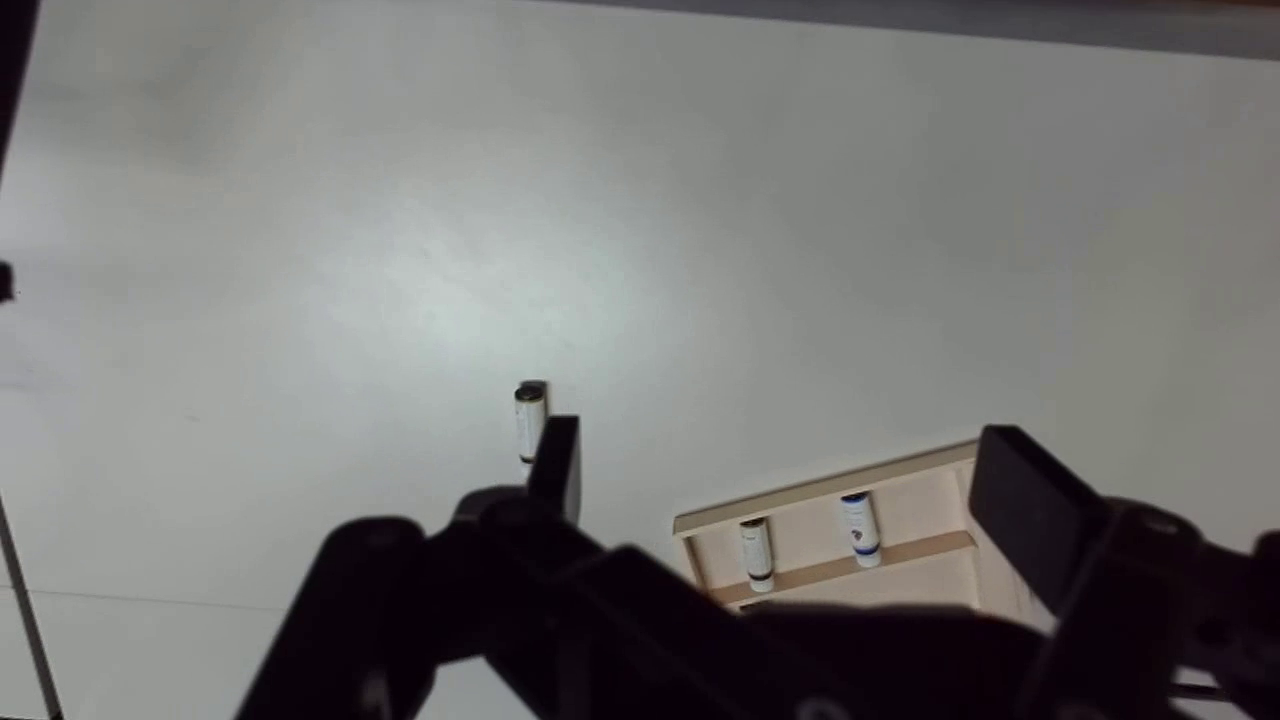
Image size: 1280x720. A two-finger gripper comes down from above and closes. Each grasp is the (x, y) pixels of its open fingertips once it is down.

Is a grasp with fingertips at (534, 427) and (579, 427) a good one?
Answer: No

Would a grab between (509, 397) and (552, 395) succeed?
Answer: Yes

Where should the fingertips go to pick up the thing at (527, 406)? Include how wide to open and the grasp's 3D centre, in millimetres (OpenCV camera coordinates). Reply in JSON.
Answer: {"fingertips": [[507, 417], [552, 414]], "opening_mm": 40, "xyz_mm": [-98, 45, 632]}

